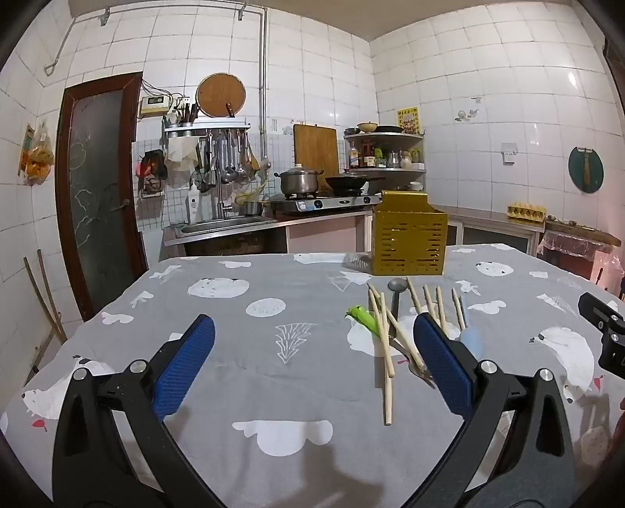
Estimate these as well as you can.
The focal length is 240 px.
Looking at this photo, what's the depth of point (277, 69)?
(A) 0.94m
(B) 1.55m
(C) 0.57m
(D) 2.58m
B
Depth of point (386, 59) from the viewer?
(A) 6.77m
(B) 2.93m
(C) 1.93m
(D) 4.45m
C
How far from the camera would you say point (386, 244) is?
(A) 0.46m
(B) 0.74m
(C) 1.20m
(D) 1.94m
A
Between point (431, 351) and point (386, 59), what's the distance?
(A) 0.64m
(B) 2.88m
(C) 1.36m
B
